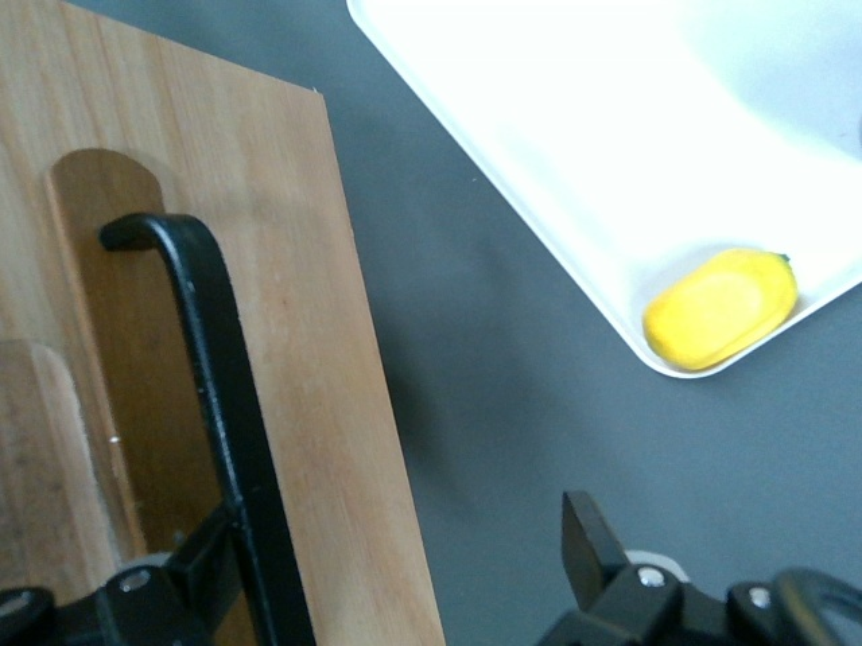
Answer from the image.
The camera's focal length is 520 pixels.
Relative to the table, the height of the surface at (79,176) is 279 millimeters.
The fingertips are 236 millimeters off the table.
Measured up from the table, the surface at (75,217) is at 283 millimeters.
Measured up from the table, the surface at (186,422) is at 270 millimeters.
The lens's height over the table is 357 millimeters.
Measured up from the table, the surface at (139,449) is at 283 millimeters.
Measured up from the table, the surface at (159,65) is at 246 millimeters.
